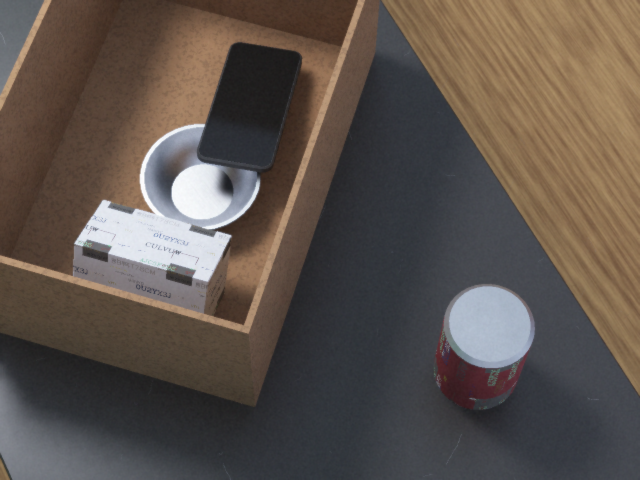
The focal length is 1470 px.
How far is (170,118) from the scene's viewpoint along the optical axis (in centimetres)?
139.3

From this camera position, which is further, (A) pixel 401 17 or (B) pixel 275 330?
(A) pixel 401 17

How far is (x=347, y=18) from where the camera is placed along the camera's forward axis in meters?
1.38

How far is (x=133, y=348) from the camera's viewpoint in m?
1.23

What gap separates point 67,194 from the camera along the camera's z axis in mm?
1356

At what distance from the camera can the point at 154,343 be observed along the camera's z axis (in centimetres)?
120.3

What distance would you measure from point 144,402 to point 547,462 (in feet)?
1.15

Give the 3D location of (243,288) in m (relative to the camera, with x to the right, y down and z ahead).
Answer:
(-0.069, 0.043, 1.317)

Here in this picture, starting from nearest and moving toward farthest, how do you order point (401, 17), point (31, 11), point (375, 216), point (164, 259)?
point (164, 259) → point (375, 216) → point (31, 11) → point (401, 17)

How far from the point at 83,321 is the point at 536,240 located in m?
0.42

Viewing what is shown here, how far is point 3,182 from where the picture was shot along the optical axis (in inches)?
49.43

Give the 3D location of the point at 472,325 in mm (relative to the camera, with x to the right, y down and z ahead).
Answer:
(123, 69, 1189)

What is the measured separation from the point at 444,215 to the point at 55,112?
0.37 m

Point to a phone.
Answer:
[250, 107]

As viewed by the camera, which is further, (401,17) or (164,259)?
(401,17)

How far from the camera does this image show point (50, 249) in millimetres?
1332

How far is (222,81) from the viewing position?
4.497ft

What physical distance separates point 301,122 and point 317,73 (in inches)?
2.23

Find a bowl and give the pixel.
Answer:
[194, 182]
